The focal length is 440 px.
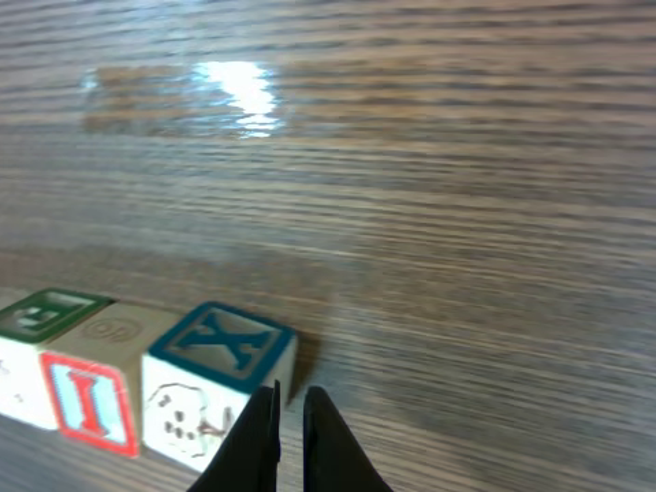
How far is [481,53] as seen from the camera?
0.088 meters

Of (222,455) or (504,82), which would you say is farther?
(504,82)

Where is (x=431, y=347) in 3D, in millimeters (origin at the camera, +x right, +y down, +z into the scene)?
(25, 25, 111)

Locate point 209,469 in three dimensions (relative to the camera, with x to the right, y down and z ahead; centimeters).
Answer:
(-1.6, 3.1, 5.9)

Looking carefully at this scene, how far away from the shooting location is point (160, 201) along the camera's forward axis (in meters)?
0.121

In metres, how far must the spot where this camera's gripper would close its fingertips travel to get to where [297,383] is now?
0.033

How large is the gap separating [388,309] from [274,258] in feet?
0.105

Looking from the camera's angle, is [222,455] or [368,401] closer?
[222,455]

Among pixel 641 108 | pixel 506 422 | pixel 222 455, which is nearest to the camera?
pixel 222 455

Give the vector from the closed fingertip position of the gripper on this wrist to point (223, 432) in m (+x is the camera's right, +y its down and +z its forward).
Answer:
(-0.016, 0.009, 0.006)

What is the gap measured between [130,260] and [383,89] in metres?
0.089

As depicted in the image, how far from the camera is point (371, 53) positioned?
0.094m

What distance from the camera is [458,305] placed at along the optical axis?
0.348 ft

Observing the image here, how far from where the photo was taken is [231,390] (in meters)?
0.097

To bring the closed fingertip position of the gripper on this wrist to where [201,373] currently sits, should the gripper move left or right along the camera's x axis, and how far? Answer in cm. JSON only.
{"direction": "left", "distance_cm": 2.1}

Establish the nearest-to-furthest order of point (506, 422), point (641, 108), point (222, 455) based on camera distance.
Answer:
point (222, 455) < point (641, 108) < point (506, 422)

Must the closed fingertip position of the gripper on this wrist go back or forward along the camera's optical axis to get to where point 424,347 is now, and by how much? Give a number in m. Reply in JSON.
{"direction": "forward", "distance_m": 0.017}

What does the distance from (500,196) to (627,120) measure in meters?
0.025

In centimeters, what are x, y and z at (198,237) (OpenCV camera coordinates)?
(-3.6, -0.2, 12.1)

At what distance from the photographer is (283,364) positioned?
114mm

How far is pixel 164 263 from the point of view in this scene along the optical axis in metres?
0.127

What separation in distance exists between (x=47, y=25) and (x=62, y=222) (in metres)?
0.057

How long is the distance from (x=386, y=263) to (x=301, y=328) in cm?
3.1

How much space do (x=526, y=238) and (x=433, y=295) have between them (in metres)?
0.024

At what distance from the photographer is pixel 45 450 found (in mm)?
182

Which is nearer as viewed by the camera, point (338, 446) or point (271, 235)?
point (338, 446)

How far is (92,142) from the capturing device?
0.121 meters
